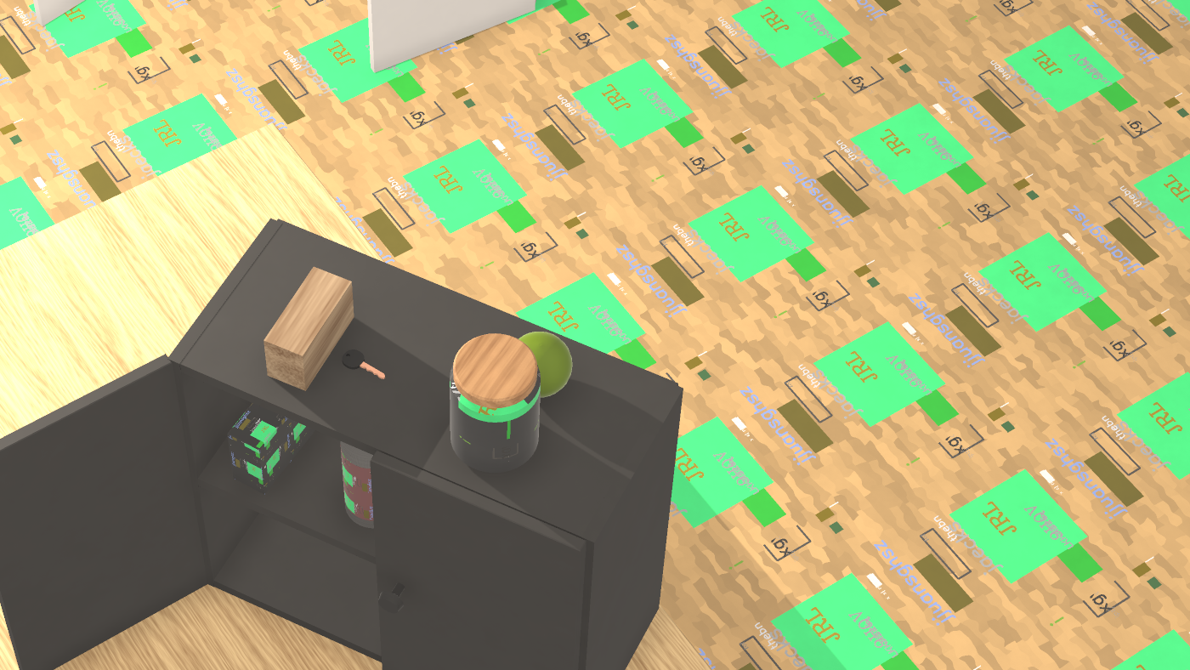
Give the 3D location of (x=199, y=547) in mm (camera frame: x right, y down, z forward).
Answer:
(-447, 240, 2902)

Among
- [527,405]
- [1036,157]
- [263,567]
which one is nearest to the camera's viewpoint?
[527,405]

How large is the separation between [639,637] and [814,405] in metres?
1.090

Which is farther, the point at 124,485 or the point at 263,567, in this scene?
the point at 263,567

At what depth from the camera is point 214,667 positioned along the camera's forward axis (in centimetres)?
290.6

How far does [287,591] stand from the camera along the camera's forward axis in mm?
2953

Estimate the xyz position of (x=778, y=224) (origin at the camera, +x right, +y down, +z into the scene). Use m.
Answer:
(0.297, -0.180, 4.168)

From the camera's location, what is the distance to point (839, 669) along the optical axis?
3.678 m

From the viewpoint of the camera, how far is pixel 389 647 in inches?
112.04

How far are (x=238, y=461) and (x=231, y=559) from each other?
0.842 ft

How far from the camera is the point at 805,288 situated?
409.1 cm

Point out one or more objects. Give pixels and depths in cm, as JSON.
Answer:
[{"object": "key", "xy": [359, 362], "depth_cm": 262.5}, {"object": "jar", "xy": [495, 403], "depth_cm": 245.8}]

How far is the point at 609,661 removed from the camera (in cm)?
282.0

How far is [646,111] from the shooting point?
430.4 cm

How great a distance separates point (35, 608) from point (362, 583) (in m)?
0.383

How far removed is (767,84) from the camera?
435.1 cm

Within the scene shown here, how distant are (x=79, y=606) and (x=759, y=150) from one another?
5.788 feet

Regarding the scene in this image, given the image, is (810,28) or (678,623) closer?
(678,623)
